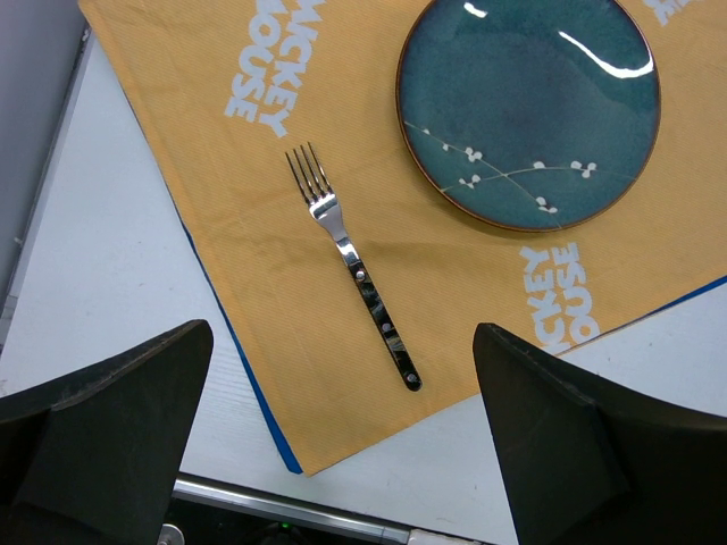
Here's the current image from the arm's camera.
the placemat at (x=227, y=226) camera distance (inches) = 13.8
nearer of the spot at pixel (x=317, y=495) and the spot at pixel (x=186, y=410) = spot at pixel (x=186, y=410)
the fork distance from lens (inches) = 13.9
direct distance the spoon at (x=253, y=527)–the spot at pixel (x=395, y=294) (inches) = not in frame
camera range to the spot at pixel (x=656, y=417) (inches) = 2.7
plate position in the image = (x=529, y=108)
